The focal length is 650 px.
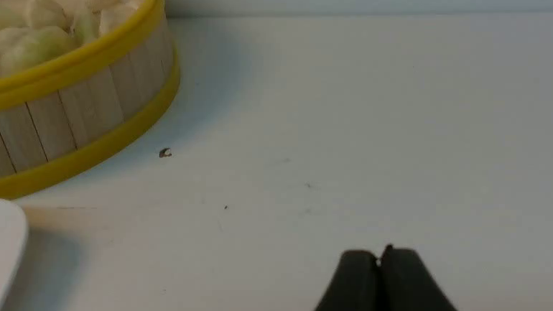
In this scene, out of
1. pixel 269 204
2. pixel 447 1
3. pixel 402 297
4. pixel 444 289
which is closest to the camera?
pixel 402 297

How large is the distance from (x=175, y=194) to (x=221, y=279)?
80 millimetres

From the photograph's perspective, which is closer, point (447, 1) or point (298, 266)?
point (298, 266)

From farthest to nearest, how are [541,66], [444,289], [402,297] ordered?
[541,66]
[444,289]
[402,297]

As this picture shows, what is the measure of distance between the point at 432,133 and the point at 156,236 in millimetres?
180

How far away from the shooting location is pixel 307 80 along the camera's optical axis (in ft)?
1.606

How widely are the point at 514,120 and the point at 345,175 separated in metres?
0.123

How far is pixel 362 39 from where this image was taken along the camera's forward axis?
1.762 ft

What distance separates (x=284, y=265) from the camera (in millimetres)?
332

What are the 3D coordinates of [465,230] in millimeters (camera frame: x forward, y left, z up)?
(334, -99, -40)

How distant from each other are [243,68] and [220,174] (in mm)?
139

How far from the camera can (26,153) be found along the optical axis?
0.398 metres

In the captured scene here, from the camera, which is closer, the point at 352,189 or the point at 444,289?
the point at 444,289

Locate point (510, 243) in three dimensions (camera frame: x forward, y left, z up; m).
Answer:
(0.322, -0.119, -0.045)

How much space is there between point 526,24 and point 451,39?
7.0cm

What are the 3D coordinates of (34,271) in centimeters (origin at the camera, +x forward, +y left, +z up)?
(35.5, 12.2, -5.9)

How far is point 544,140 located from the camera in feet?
1.281

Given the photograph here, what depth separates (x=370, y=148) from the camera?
1.331 ft

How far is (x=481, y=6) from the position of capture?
55.0 cm

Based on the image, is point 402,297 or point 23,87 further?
point 23,87

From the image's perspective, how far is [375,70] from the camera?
491 mm

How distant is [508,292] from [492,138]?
0.129 meters

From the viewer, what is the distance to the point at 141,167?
420mm
